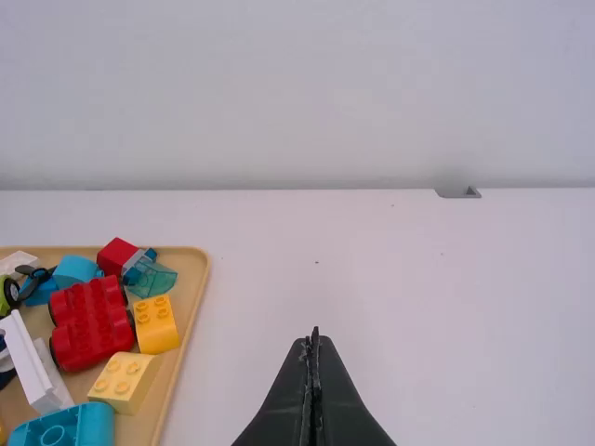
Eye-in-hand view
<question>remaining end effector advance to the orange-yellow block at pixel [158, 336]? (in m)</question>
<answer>0.17 meters from the fingertips.</answer>
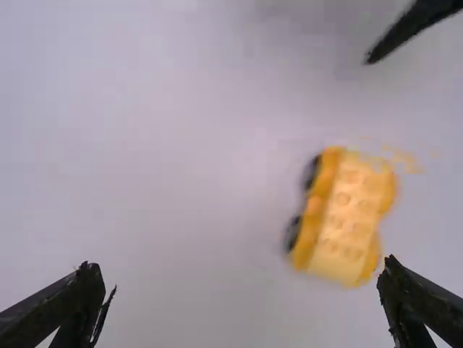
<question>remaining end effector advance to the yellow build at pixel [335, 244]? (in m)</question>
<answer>0.08 meters from the fingertips.</answer>
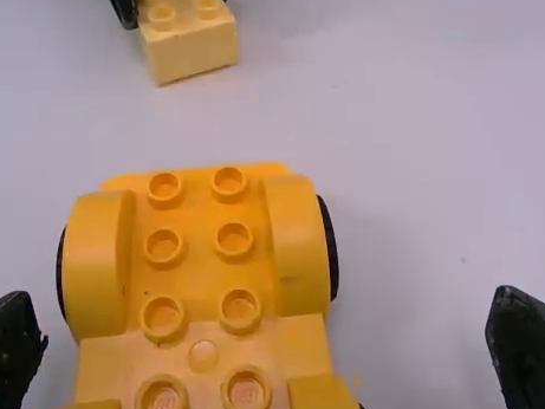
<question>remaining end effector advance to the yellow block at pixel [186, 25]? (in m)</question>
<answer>0.09 meters from the fingertips.</answer>
